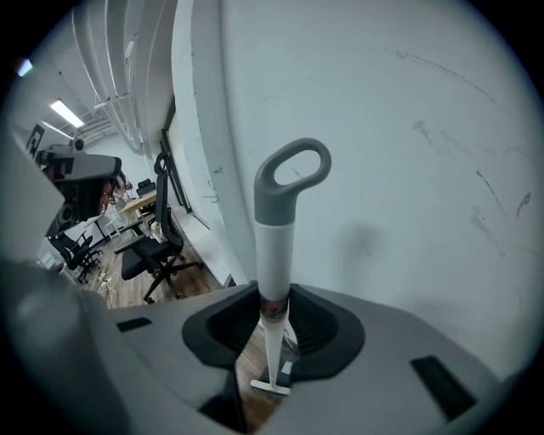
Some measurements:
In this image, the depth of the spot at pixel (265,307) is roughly 10 cm.
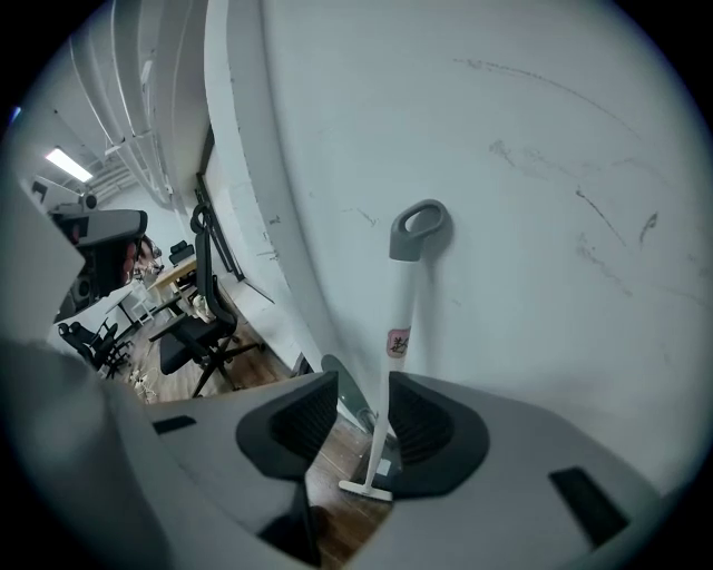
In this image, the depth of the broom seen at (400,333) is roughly 13 cm.
